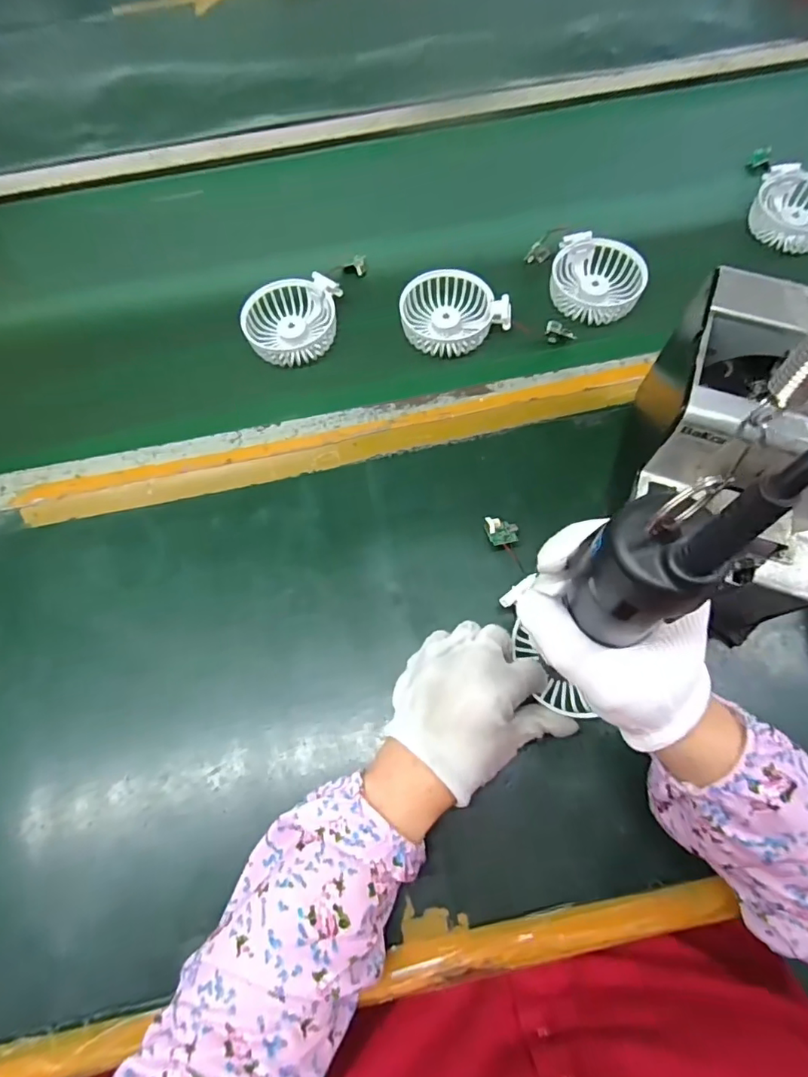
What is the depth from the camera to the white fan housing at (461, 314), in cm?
51.5
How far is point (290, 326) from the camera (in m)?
0.51
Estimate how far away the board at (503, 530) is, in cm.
42.8
